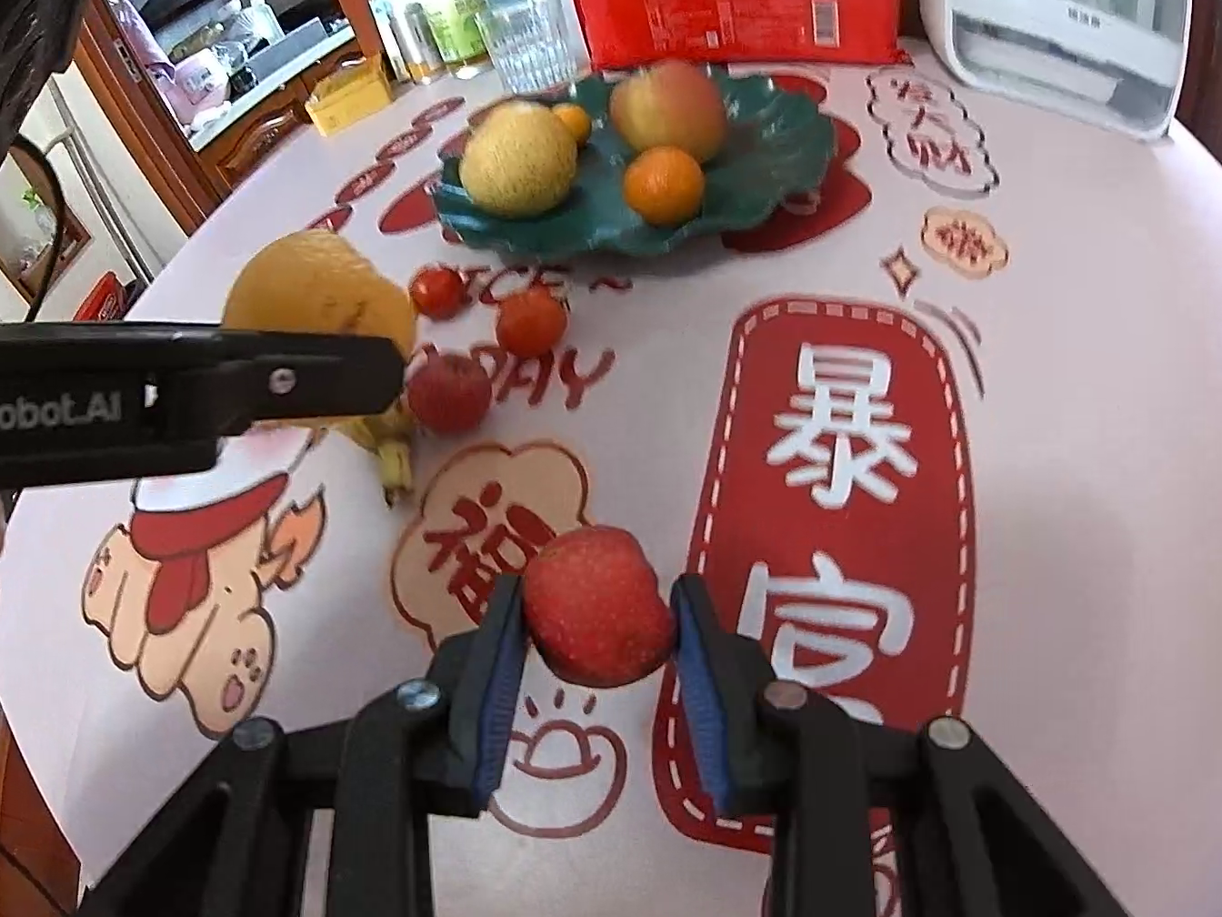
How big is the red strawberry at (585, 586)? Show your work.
Real size ≈ 3.4 cm
Edge pixels: (564, 533), (625, 685)
Size in the image = √((625 - 564)² + (685 - 533)²) = 164 px
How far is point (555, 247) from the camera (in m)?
0.252
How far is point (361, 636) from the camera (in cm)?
18.1
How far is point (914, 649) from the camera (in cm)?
13.9
